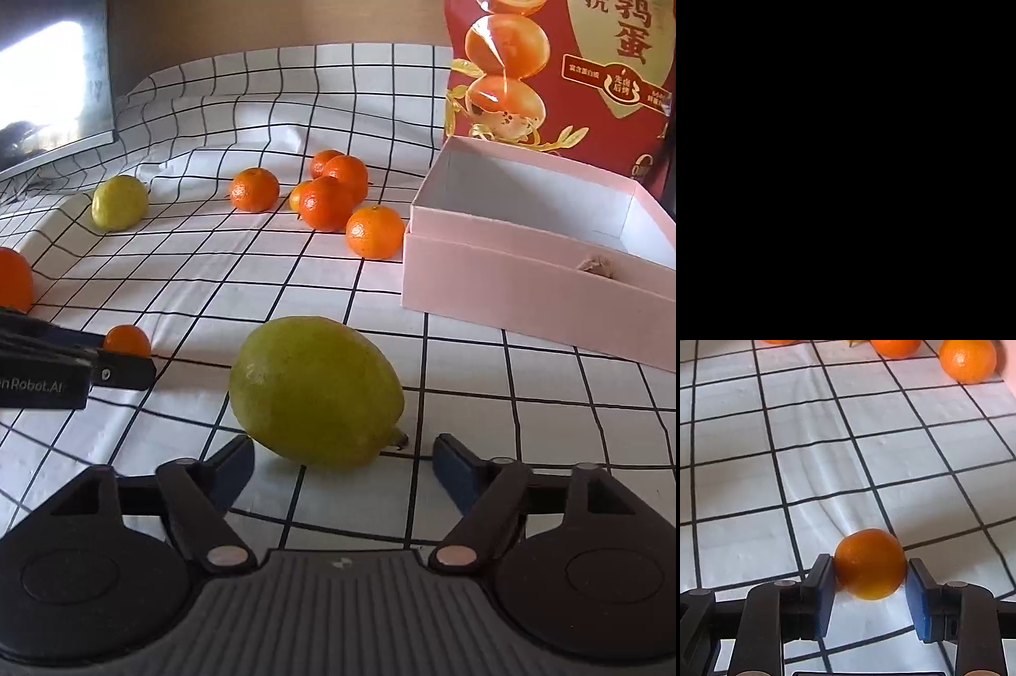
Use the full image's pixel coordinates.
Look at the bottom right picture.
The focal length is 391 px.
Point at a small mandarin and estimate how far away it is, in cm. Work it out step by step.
Location: (870, 564)
Endpoints: (863, 529), (878, 600)
Size in the image = √((878 − 863)² + (600 − 529)²) = 73 px
Actual size ≈ 2.7 cm
Distance from the camera = focal length × actual size / size in the image = 391 × 2.7 / 73 = 14.5 cm
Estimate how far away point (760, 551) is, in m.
0.177
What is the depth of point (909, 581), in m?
0.133
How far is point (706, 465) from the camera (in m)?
0.208
